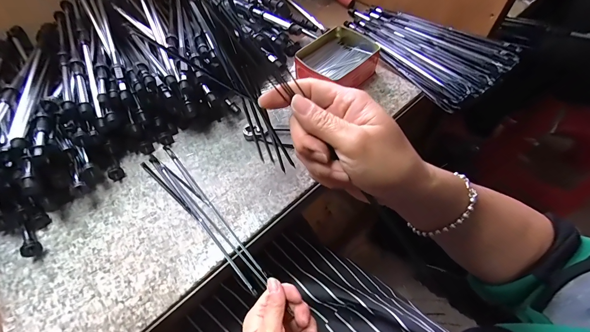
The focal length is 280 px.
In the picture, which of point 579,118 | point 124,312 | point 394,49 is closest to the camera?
point 124,312

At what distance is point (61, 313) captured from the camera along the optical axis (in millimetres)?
319

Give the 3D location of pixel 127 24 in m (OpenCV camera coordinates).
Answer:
(-0.294, -0.249, 0.494)

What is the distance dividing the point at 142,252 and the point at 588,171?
1.546 meters

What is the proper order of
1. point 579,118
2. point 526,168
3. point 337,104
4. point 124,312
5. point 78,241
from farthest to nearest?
1. point 526,168
2. point 579,118
3. point 78,241
4. point 124,312
5. point 337,104

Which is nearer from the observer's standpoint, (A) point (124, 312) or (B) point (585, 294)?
(B) point (585, 294)

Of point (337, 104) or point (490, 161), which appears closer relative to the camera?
point (337, 104)

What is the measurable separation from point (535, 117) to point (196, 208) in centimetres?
122.3

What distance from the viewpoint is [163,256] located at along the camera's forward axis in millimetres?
348

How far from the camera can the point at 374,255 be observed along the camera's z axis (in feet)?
3.617

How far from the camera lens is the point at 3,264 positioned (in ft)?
1.162

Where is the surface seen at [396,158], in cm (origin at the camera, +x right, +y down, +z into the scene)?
(6.8, -0.5, 18.9)

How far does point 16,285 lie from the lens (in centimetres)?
33.8

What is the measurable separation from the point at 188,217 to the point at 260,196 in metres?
0.098

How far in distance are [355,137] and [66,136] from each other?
0.419 meters

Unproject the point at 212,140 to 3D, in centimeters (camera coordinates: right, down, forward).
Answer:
(-12.9, -4.1, 44.3)

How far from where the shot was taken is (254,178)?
1.312 ft

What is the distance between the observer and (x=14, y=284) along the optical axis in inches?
13.37

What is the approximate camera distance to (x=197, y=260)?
1.126ft

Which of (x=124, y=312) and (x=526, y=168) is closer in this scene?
(x=124, y=312)

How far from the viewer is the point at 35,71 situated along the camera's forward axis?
1.418 feet

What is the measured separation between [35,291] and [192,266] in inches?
7.36

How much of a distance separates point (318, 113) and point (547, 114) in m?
1.168
